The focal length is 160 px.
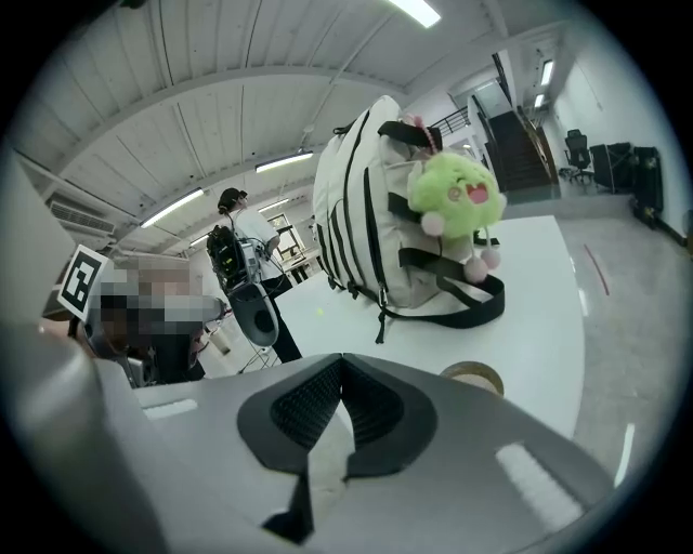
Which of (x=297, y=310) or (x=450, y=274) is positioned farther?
(x=297, y=310)

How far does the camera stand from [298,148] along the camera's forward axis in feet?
9.157

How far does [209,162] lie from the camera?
1856 mm

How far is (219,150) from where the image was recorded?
1761 millimetres

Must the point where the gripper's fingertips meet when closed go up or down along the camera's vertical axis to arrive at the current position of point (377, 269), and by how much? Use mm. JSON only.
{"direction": "up", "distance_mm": 58}

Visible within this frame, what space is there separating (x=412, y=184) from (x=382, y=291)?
148mm

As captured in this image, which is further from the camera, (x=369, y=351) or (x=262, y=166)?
(x=262, y=166)

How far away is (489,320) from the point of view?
140mm

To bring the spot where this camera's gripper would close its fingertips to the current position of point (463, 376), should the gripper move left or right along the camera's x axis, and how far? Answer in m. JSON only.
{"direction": "right", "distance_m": 0.115}

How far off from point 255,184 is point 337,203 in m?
4.251

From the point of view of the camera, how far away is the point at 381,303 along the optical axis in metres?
0.236

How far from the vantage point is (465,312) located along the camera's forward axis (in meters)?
0.151

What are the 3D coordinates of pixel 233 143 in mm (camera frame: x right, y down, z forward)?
(-1698, -1988, 1794)

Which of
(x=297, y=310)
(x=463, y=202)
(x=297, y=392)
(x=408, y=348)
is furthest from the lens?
(x=297, y=310)

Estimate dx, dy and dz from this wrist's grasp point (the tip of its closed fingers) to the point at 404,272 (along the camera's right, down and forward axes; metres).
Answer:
(0.086, -0.055, 0.104)

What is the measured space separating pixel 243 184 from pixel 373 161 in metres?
4.119

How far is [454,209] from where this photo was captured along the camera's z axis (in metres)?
0.131

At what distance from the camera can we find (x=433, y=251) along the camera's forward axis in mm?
186

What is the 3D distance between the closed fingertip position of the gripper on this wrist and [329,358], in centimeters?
0.7

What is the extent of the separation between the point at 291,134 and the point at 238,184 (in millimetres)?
1601

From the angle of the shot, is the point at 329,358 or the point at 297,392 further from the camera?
the point at 329,358

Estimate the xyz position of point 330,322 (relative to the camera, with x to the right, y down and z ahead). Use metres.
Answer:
(-0.027, 0.094, 0.301)

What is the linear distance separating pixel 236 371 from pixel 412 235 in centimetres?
238.2

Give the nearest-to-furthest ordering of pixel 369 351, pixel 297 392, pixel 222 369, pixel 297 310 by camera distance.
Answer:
1. pixel 297 392
2. pixel 369 351
3. pixel 297 310
4. pixel 222 369

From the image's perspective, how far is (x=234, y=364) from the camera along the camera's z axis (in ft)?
5.886

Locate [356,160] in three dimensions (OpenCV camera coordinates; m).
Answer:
(0.020, -0.192, 0.244)

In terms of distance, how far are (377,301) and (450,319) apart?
11.6cm
